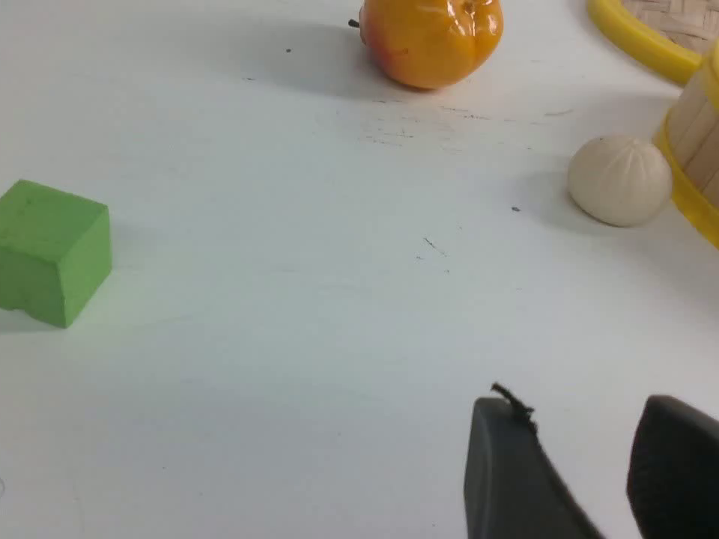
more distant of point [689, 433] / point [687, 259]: Point [687, 259]
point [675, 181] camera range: 15.5 in
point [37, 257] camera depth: 8.6 in
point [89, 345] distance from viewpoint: 9.4 in
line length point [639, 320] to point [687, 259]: 2.6 in
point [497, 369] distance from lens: 10.8 in
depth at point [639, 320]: 12.4 in
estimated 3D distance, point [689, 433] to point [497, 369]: 6.7 in
